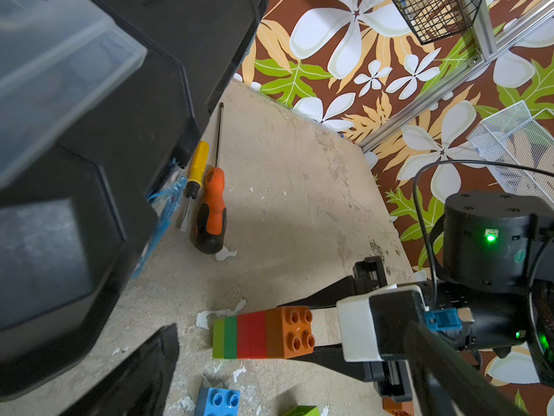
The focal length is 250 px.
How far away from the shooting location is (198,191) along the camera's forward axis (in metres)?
0.305

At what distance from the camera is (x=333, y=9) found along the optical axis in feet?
1.453

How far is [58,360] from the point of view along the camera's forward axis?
0.107 metres

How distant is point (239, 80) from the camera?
512 millimetres

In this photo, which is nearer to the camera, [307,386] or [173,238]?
[173,238]

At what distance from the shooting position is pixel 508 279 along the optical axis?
0.557ft

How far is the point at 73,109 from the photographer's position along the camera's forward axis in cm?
8.1

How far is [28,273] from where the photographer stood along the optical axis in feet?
0.226

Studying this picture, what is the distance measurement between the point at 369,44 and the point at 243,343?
23.24 inches

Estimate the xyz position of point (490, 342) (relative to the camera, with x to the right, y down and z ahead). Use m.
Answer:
(0.174, 0.102, 0.189)

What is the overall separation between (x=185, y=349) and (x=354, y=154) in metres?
0.639

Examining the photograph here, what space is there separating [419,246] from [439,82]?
44.4cm

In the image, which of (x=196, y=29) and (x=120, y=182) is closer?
(x=120, y=182)

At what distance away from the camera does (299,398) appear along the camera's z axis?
0.288 metres

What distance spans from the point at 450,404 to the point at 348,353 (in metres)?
0.064

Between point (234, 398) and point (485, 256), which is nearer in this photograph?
point (485, 256)

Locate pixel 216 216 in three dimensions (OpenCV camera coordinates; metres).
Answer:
(-0.066, 0.008, 0.280)

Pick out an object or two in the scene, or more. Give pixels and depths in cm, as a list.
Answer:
- yellow-handled screwdriver [197, 167]: 31.5 cm
- orange-handled screwdriver [211, 208]: 28.4 cm
